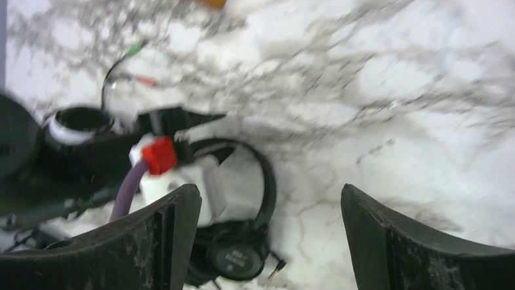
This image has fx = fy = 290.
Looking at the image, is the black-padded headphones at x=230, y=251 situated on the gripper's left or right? left
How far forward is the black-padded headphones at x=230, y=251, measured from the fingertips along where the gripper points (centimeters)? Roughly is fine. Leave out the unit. 4
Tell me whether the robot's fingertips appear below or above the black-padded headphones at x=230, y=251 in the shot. above
